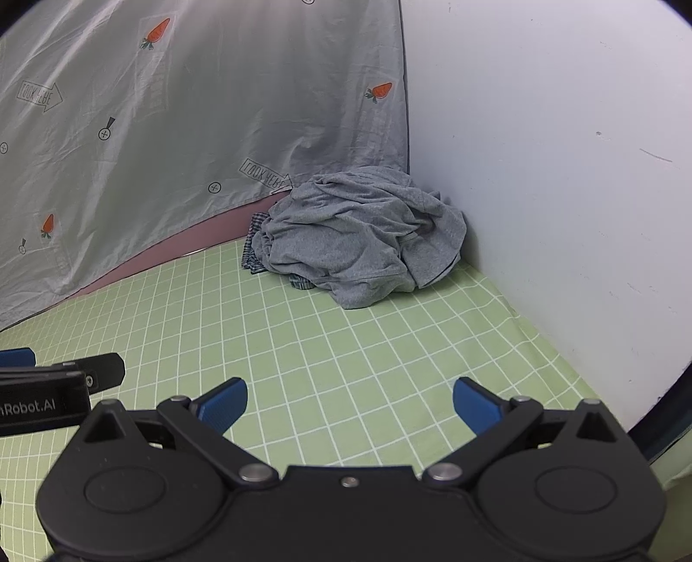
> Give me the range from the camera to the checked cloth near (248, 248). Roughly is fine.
The checked cloth near (248, 248) is at a depth of 64cm.
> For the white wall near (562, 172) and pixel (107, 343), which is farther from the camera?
Looking at the white wall near (562, 172) and pixel (107, 343), the one further back is pixel (107, 343).
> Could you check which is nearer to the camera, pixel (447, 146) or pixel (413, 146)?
Between pixel (413, 146) and pixel (447, 146), the nearer to the camera turns out to be pixel (447, 146).
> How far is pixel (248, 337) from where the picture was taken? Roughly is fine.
The camera sees pixel (248, 337) at a depth of 46cm.
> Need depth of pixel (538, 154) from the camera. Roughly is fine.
Pixel (538, 154) lies at roughly 32cm from the camera.
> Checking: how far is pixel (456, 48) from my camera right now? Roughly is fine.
The estimated depth of pixel (456, 48) from the camera is 36cm.
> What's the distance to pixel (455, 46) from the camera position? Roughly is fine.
The distance between the lens and pixel (455, 46) is 36cm.
